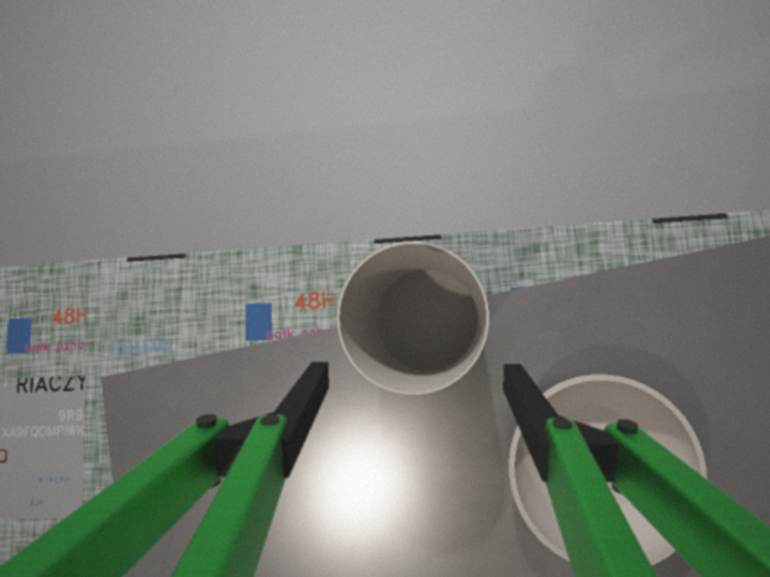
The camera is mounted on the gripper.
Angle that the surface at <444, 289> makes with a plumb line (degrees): 90
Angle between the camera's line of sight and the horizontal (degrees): 80
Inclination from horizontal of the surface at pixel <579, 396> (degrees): 45
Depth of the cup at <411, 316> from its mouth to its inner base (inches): 4.1
